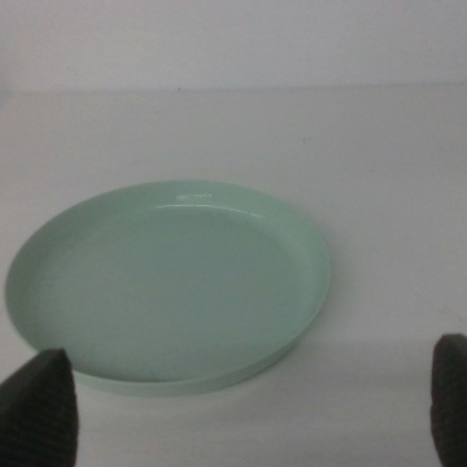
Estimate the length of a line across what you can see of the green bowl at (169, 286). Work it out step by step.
Real size ~ 17.6 cm
Edges: (4, 287), (328, 287)
Size in pixels = 328 - 4 = 324 px
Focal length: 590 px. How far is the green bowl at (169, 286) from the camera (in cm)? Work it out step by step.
Distance = focal length * real size / size in pixels = 590 * 17.6 / 324 = 32.0 cm
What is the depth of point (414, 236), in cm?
38.1
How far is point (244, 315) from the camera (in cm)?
31.9
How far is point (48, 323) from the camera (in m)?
0.318
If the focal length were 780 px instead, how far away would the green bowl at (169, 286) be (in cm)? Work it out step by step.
Distance = focal length * real size / size in pixels = 780 * 17.6 / 324 = 42.4 cm
